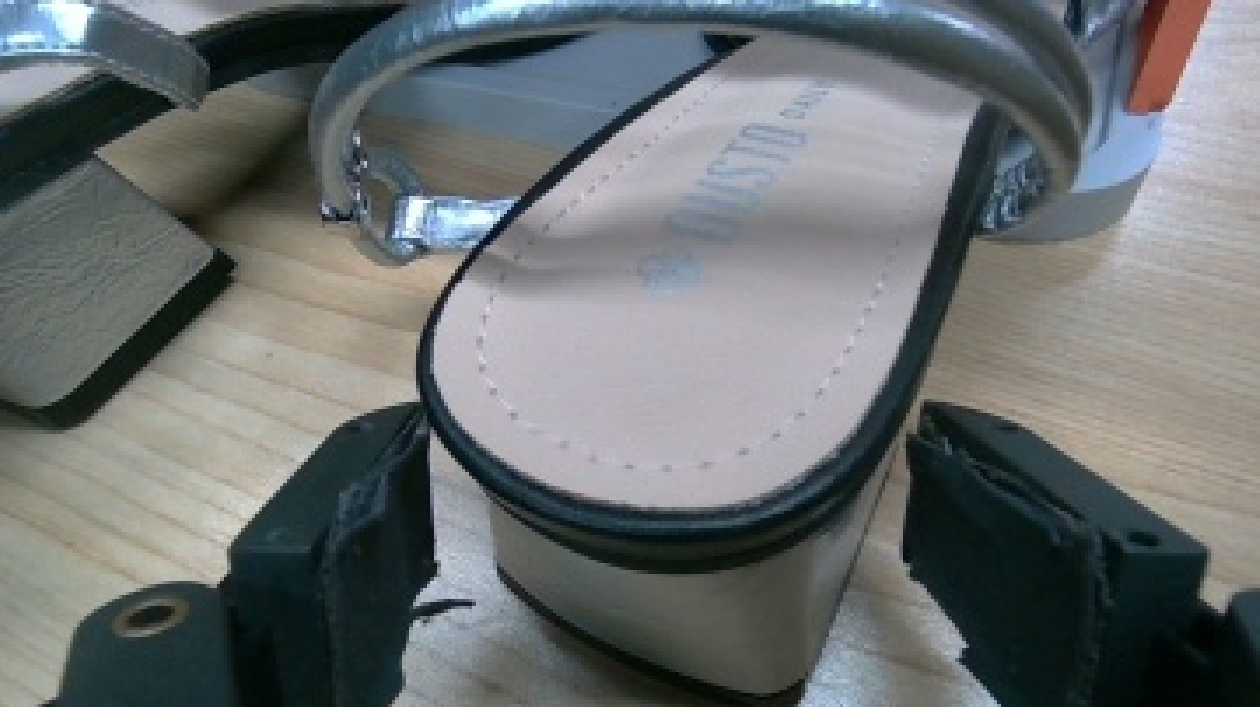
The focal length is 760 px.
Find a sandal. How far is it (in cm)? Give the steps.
Position in the image: (684, 327)
Edge pixels: (359, 45), (929, 351)
Span in pixels = sqrt((929 - 359)^2 + (351 - 45)^2) = 647 px
True span: about 6.8 cm
Distance = focal length * true span / span in pixels = 760 * 6.8 / 647 = 8.0 cm
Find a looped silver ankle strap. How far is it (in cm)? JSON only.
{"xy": [978, 36], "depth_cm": 6.7}
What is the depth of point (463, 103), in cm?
19.5
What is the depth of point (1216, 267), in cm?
14.2
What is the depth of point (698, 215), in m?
0.094
